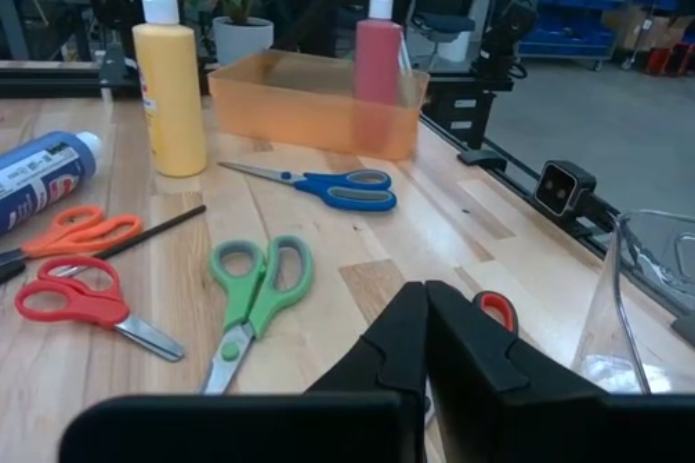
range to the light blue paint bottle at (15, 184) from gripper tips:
367 millimeters
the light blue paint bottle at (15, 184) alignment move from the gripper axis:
left: 290 millimeters, down: 33 millimeters
